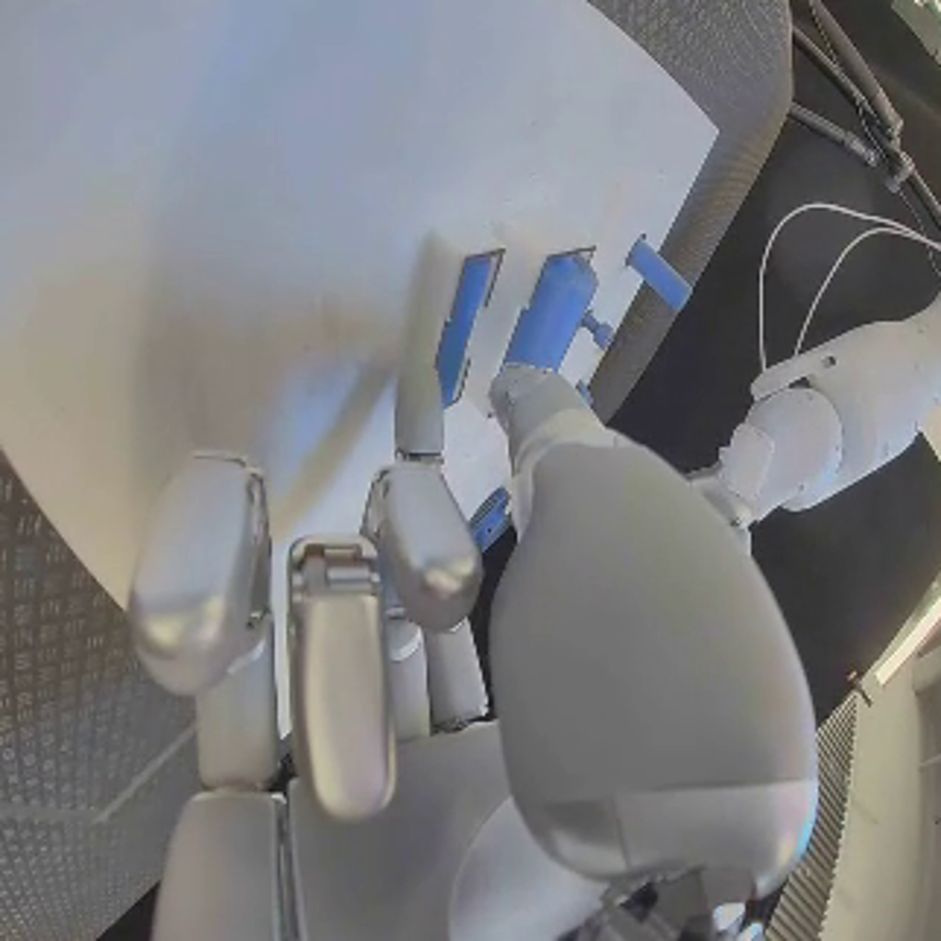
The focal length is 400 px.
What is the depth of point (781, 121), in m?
0.38
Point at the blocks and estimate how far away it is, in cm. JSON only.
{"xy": [553, 314], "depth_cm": 13.6}
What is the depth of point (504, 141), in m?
0.10
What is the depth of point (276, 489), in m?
0.12
